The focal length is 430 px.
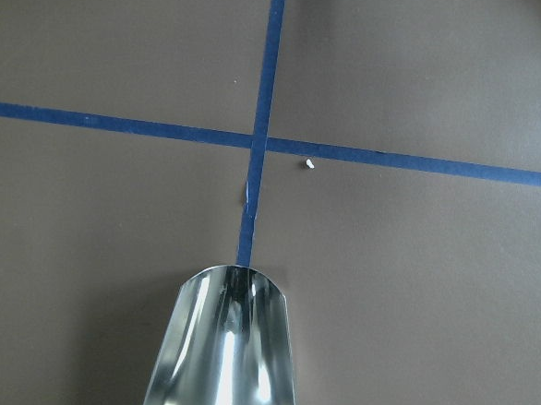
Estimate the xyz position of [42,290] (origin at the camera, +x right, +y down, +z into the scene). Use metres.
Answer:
(-0.162, 0.062, 0.307)

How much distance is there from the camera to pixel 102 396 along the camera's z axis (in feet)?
1.006

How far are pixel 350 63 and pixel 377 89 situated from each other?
0.091 feet

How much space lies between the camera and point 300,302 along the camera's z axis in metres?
0.309

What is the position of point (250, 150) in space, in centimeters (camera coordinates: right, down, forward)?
(-1.4, -3.8, 30.9)

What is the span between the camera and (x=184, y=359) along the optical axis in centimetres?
28.4

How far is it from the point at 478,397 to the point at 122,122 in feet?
1.074

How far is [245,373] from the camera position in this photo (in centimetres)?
28.9

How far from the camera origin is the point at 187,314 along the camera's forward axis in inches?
11.40

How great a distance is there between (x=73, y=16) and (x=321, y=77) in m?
0.184

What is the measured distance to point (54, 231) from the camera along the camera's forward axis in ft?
1.008

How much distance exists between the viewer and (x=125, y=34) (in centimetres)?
30.9

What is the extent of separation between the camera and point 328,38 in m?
0.310

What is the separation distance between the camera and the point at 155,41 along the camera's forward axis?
30.9 cm

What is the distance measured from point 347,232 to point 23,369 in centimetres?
25.1

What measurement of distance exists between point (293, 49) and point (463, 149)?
145 millimetres

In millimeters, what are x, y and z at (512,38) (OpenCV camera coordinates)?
(180, -122, 312)

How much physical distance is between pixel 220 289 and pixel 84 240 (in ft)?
0.340
